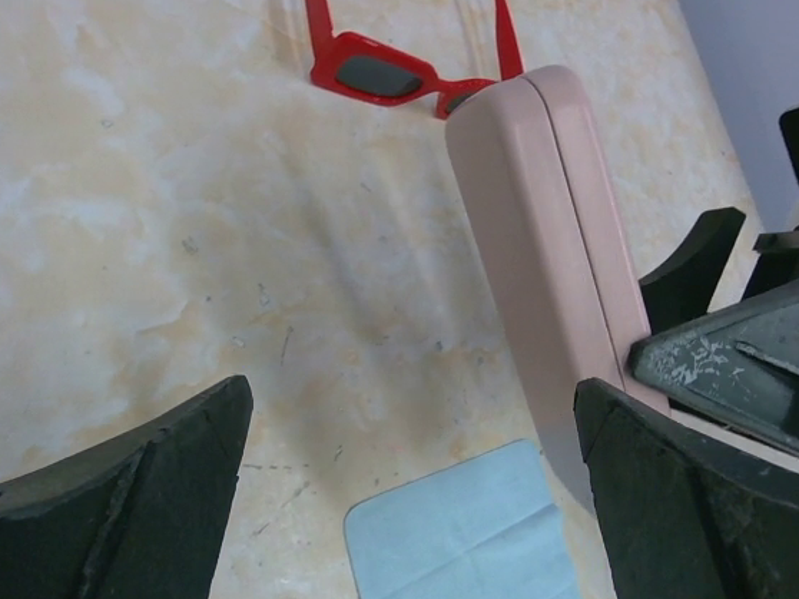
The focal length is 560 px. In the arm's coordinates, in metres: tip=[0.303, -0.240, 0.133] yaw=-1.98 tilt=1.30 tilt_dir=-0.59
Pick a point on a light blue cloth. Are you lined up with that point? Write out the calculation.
Light blue cloth: pixel (464, 571)
Where the gripper would land if lowered vertically: (263, 447)
Offset right in the image ≈ 0.113 m
Offset up in the image ≈ -0.052 m
Image right, in the arm's axes = (cos(yaw), sin(yaw)) = (cos(-1.98), sin(-1.98)) = (-0.398, -0.917)
Image up, in the arm's axes = (-sin(yaw), cos(yaw)) = (0.917, -0.398)
Move = offset right · image right + offset up · image up = 0.113 · (-0.398, -0.917) + (-0.052) · (0.917, -0.398) = (-0.093, -0.083) m
Goal = tip + move = (0.303, -0.240) + (-0.093, -0.083) = (0.210, -0.323) m
Distance to move = √((-0.093)² + (-0.083)²) = 0.125 m
Lined up (within 0.02 m)? 0.125 ≥ 0.02, so no
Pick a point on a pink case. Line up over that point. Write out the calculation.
Pink case: pixel (524, 151)
Where the gripper would land if lowered vertically: (263, 447)
Offset right in the image ≈ 0.018 m
Offset up in the image ≈ 0.067 m
Image right, in the arm's axes = (cos(yaw), sin(yaw)) = (cos(-1.98), sin(-1.98)) = (-0.398, -0.917)
Image up, in the arm's axes = (-sin(yaw), cos(yaw)) = (0.917, -0.398)
Move = offset right · image right + offset up · image up = 0.018 · (-0.398, -0.917) + 0.067 · (0.917, -0.398) = (0.054, -0.043) m
Goal = tip + move = (0.303, -0.240) + (0.054, -0.043) = (0.357, -0.283) m
Distance to move = √(0.054² + (-0.043)²) = 0.069 m
Lined up before moving (within 0.02 m)? 0.069 ≥ 0.02, so no
